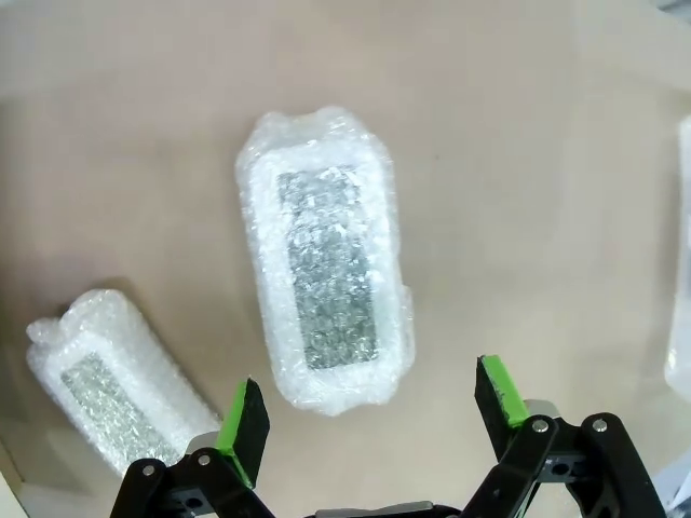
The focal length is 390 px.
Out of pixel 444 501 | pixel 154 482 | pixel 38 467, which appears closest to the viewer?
pixel 154 482

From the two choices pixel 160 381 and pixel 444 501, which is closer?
pixel 160 381

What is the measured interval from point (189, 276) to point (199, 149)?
0.289ft

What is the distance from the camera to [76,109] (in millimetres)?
219

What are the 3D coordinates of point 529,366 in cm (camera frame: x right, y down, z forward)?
(18.9, 9.7, 34.5)

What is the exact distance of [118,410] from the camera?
0.688 ft

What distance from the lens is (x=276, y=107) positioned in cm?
25.5

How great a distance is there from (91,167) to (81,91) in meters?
0.059

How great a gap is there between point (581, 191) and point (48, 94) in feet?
1.543

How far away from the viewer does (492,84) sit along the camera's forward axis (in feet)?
0.951

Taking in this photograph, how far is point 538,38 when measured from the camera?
28.4cm

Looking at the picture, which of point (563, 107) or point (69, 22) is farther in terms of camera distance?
point (563, 107)

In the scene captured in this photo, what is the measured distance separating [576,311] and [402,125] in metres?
0.259

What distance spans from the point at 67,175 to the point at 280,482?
29.9cm

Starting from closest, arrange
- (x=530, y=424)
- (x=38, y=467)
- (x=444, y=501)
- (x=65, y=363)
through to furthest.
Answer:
(x=530, y=424)
(x=65, y=363)
(x=38, y=467)
(x=444, y=501)

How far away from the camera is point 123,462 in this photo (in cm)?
21.2

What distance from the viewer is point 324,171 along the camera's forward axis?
21.8 cm

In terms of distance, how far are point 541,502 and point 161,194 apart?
1.770ft

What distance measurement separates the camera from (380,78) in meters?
0.268

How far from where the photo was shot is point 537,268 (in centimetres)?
32.8

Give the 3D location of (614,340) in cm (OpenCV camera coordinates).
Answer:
(32.6, 8.6, 37.3)

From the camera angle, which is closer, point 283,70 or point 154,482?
point 154,482

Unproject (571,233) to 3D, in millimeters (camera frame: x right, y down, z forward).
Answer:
(228, -33, 333)
